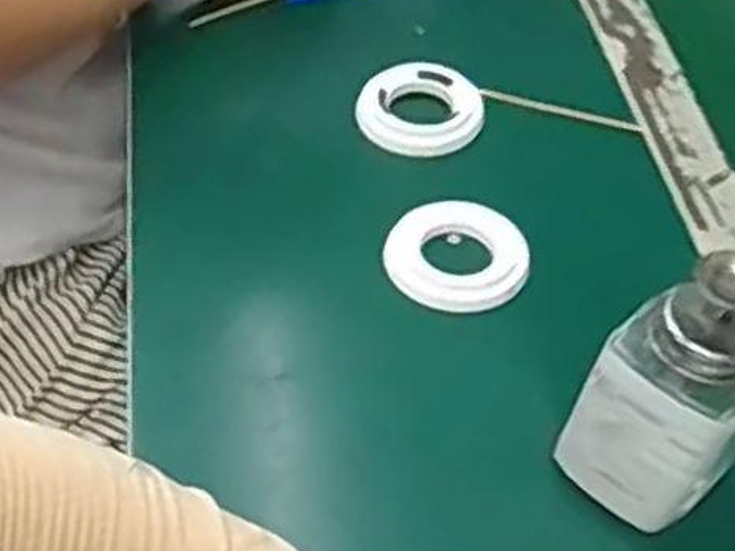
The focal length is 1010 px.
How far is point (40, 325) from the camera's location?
0.72 meters

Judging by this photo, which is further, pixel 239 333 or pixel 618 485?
pixel 239 333

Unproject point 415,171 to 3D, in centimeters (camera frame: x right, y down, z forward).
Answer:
(3.3, -7.4, 76.6)

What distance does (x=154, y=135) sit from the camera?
74.8cm

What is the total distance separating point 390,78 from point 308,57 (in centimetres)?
11.7

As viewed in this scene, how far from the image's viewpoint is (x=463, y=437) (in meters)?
0.78

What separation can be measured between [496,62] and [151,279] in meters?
0.30

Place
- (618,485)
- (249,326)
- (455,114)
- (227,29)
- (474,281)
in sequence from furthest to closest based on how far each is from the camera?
1. (249,326)
2. (227,29)
3. (455,114)
4. (474,281)
5. (618,485)

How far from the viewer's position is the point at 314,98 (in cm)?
74.7

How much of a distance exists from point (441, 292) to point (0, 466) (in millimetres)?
265

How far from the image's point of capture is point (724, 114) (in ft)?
4.41

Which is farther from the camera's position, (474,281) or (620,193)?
(620,193)

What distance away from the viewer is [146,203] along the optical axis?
778 mm

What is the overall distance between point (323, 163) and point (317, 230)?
5.1cm

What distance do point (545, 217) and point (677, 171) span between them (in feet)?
0.51

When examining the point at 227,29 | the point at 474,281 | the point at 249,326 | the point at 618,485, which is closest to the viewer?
the point at 618,485

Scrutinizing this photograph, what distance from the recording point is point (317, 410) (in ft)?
2.68

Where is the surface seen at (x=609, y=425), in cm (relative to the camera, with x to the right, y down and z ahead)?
(9.6, 6.1, 42.1)

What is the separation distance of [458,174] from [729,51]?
766 mm

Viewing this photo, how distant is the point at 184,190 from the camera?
771 millimetres

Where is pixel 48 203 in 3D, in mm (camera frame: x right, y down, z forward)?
(-234, -54, 730)

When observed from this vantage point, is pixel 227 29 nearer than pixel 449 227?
No

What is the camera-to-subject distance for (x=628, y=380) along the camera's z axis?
0.41 m
